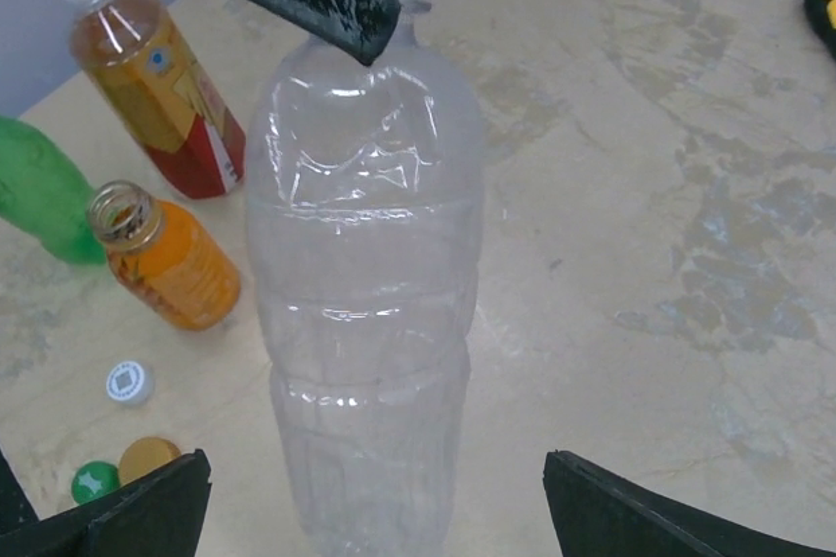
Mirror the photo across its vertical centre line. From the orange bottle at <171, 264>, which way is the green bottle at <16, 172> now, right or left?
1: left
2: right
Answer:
2
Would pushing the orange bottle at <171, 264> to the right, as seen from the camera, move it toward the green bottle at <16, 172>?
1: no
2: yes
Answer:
1
